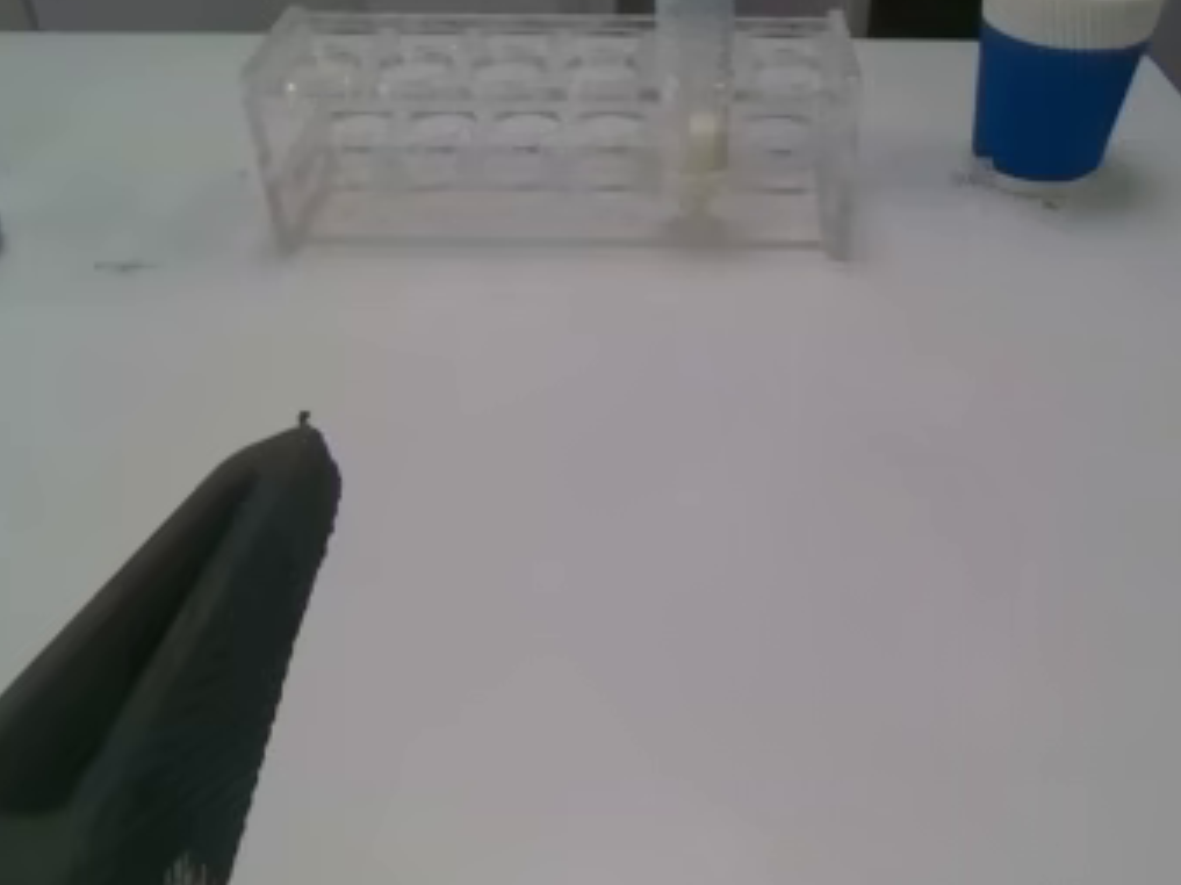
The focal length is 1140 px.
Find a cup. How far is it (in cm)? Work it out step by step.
Pixel: (1064, 40)
Endpoints: (981, 61), (1134, 71)
Apparent size = sqrt((1134 - 981)**2 + (71 - 61)**2) = 153 px
True size ~ 6.3 cm
Distance = focal length * true size / apparent size = 1140 * 6.3 / 153 = 46.9 cm
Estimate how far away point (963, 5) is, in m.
2.498
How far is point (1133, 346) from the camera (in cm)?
42.3
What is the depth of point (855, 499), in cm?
36.2
